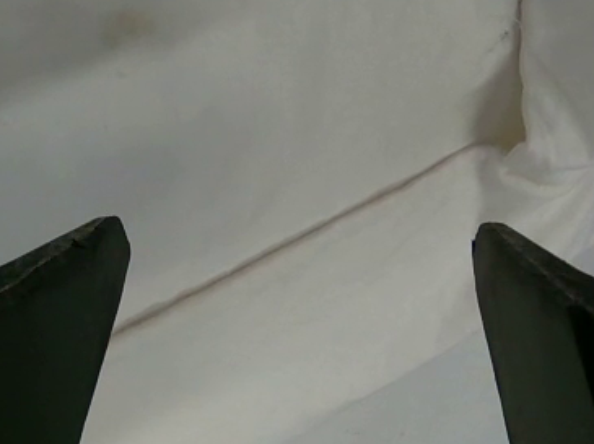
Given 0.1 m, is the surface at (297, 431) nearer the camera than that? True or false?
False
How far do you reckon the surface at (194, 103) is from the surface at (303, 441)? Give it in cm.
Just about 19.2 cm.
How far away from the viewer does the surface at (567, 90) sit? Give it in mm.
Roughly 274 mm from the viewpoint.
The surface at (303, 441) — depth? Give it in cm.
It's about 32.9 cm away.
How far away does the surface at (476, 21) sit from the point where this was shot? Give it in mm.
The camera is 255 mm from the surface at (476, 21).
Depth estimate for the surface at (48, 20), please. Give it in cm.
About 17.9 cm from the camera.
